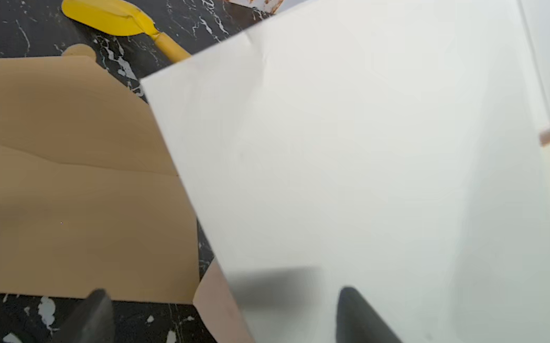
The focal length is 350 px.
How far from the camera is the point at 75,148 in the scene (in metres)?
0.245

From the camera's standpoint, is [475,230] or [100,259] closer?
[475,230]

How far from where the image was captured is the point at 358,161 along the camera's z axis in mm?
103

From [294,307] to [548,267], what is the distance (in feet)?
0.245

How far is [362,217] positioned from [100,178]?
212mm

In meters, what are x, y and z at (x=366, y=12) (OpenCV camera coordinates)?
(0.025, -0.041, 0.095)

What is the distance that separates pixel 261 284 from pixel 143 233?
0.174 meters

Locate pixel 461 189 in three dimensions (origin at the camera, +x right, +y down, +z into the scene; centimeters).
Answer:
(5.2, 0.4, 11.0)

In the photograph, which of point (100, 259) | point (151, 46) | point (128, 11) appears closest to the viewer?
point (100, 259)

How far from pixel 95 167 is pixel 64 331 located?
0.200m

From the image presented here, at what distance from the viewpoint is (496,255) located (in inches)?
4.57

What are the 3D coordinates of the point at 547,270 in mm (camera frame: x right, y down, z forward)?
(77, 25, 120)

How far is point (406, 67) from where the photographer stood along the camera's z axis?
0.101 meters

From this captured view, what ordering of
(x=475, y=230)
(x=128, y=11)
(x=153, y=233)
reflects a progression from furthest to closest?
(x=128, y=11)
(x=153, y=233)
(x=475, y=230)

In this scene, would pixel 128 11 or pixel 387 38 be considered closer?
pixel 387 38

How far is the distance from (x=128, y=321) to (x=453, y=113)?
0.207 meters

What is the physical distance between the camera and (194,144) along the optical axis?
9.4 cm

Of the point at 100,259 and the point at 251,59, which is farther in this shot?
the point at 100,259

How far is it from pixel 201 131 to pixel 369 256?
0.191 ft

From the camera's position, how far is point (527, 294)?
12.0cm

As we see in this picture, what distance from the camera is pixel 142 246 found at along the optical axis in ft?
0.817

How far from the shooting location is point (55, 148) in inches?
9.29

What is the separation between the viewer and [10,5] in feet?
0.908
